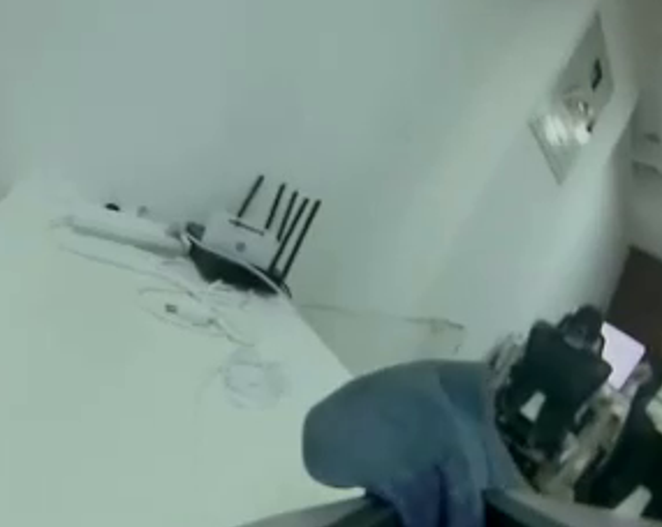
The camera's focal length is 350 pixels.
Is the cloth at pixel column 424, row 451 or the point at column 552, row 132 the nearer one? cloth at pixel column 424, row 451
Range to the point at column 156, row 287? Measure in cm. 56.8
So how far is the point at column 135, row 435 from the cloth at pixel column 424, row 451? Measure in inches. 11.8
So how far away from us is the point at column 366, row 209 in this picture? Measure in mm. 1136
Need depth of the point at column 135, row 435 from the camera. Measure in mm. 289
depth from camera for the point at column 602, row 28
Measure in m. 0.988
